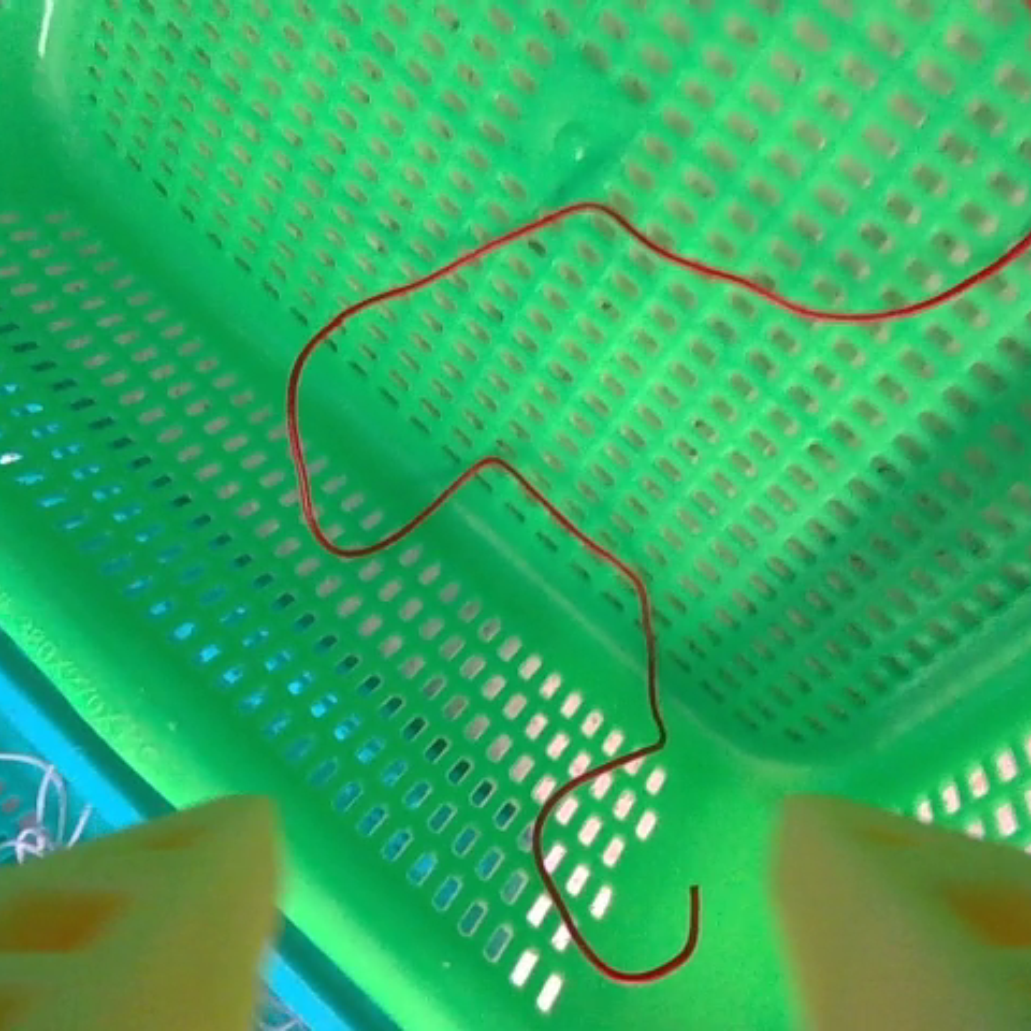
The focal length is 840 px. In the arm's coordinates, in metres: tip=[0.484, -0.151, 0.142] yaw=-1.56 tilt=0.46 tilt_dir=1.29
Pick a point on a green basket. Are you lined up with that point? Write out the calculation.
Green basket: pixel (907, 535)
Spot straight below the gripper: (749, 512)
Gap right in the picture ≈ 0.035 m
Gap up in the picture ≈ -0.001 m
Picture right, in the arm's axes = (cos(yaw), sin(yaw)) = (cos(-1.56), sin(-1.56)) = (0.011, -1.000)
Picture up, in the arm's axes = (-sin(yaw), cos(yaw)) = (1.000, 0.011)
Move = gap right * picture right + gap up * picture up = 0.035 * (0.011, -1.000) + (-0.001) * (1.000, 0.011) = (-0.001, -0.035) m
Target = tip + move = (0.484, -0.151) + (-0.001, -0.035) = (0.483, -0.186) m
Length of the move = sqrt((-0.001)^2 + (-0.035)^2) = 0.035 m
Lined up (within 0.02 m)? 0.035 >= 0.02, so no
